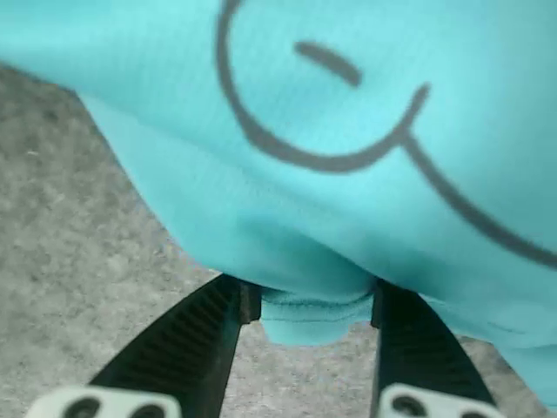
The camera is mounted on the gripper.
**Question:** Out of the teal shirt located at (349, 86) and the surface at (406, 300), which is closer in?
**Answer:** the teal shirt located at (349, 86)

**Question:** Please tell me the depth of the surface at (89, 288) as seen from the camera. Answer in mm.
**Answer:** about 128 millimeters

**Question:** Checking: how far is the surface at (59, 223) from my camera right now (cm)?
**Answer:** about 11.4 centimeters

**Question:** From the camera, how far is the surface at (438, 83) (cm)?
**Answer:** about 8.2 centimeters

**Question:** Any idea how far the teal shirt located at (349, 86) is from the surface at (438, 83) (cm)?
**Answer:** about 1.8 centimeters

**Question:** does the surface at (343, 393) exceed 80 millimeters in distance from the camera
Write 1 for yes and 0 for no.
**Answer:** 1

